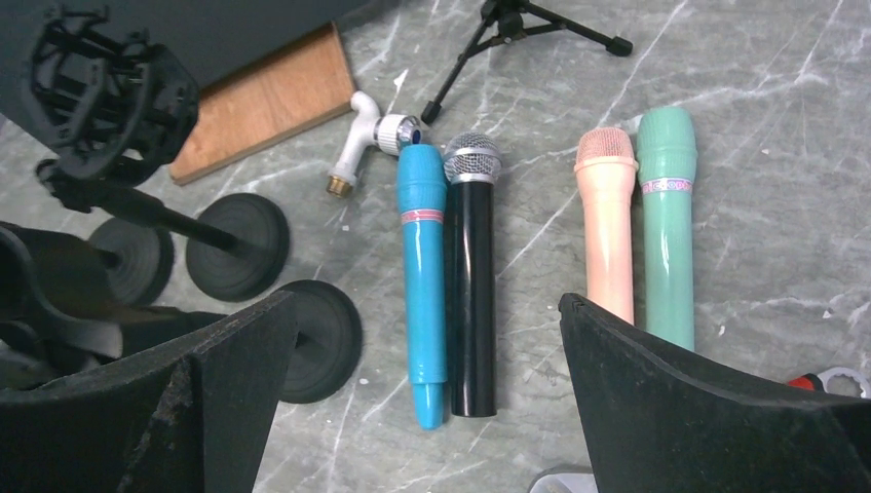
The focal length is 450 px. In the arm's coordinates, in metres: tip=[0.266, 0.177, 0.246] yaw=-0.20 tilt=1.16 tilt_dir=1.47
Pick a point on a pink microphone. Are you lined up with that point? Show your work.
Pink microphone: pixel (606, 168)
Where the gripper would land if lowered straight down: (503, 343)
Gap right in the image ≈ 0.089 m
Gap up in the image ≈ 0.127 m
Image right, in the arm's axes = (cos(yaw), sin(yaw)) = (cos(-0.20), sin(-0.20)) = (0.980, -0.199)
Image up, in the arm's axes = (-sin(yaw), cos(yaw)) = (0.199, 0.980)
Move = gap right * image right + gap up * image up = 0.089 * (0.980, -0.199) + 0.127 * (0.199, 0.980) = (0.112, 0.107) m
New position = tip + move = (0.266, 0.177) + (0.112, 0.107) = (0.378, 0.284) m
Length of the move = sqrt(0.112^2 + 0.107^2) = 0.155 m
Lined up (within 0.02 m)? 0.155 >= 0.02, so no
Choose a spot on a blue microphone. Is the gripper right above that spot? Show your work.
Blue microphone: pixel (421, 184)
Where the gripper would land if lowered straight down: (503, 343)
Gap right in the image ≈ -0.059 m
Gap up in the image ≈ 0.129 m
Image right, in the arm's axes = (cos(yaw), sin(yaw)) = (cos(-0.20), sin(-0.20)) = (0.980, -0.199)
Image up, in the arm's axes = (-sin(yaw), cos(yaw)) = (0.199, 0.980)
Move = gap right * image right + gap up * image up = -0.059 * (0.980, -0.199) + 0.129 * (0.199, 0.980) = (-0.032, 0.138) m
New position = tip + move = (0.266, 0.177) + (-0.032, 0.138) = (0.234, 0.315) m
Length of the move = sqrt((-0.032)^2 + 0.138^2) = 0.142 m
Lined up (within 0.02 m)? 0.142 >= 0.02, so no
